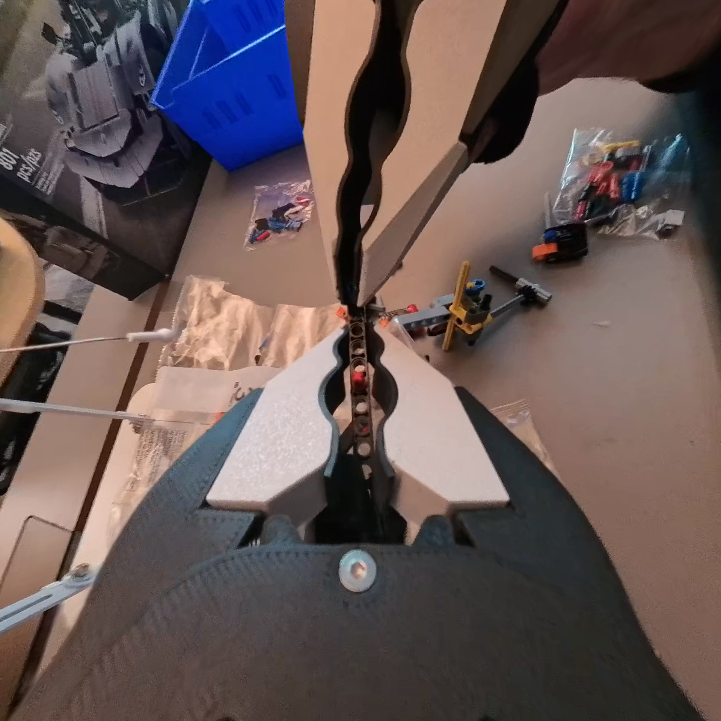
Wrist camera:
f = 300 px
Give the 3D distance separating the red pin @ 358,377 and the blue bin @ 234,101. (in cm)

38.2

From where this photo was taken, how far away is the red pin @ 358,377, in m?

0.118

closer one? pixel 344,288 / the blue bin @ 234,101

pixel 344,288

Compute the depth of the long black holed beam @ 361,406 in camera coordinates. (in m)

0.114

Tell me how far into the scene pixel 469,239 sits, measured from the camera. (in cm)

24.9

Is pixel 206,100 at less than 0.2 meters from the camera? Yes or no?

No.

